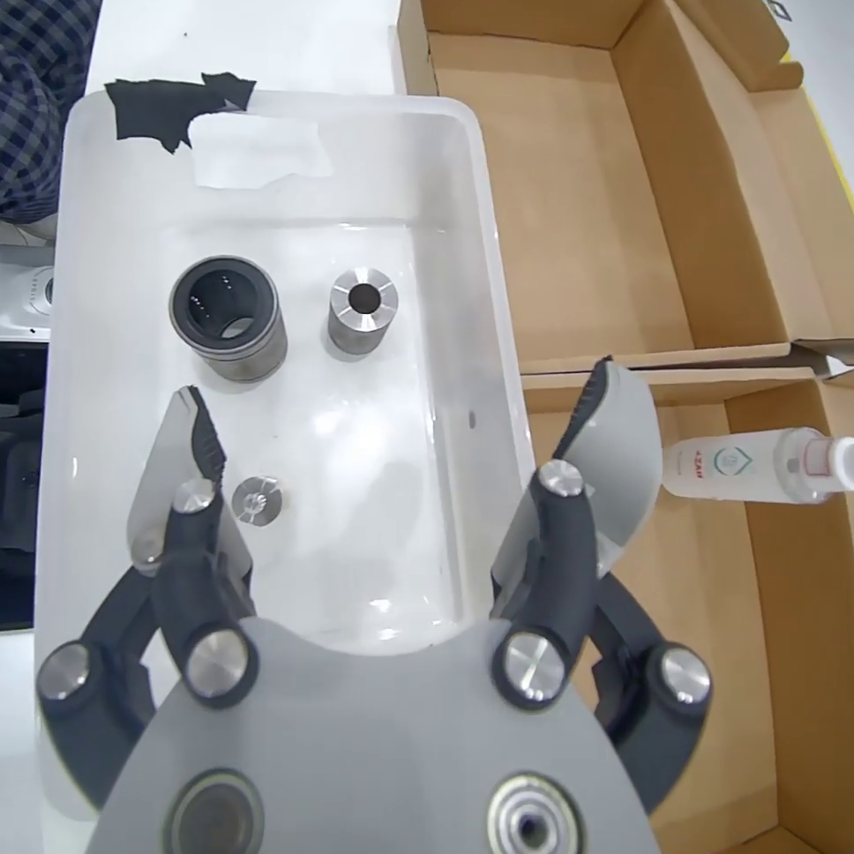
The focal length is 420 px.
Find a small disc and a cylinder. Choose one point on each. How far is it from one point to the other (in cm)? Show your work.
Small disc: pixel (257, 500), depth ≈ 20.7 cm
Cylinder: pixel (363, 310), depth ≈ 24.8 cm
Difference in the image plane ≈ 11.1 cm
Depth difference = 24.8 - 20.7 = 4.1 cm
Distance = √(difference in the image plane² + depth difference²) = √(11.1² + 4.1²) = 11.8 cm
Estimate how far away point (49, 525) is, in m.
0.150
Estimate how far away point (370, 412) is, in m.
0.274
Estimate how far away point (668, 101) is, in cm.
32.4
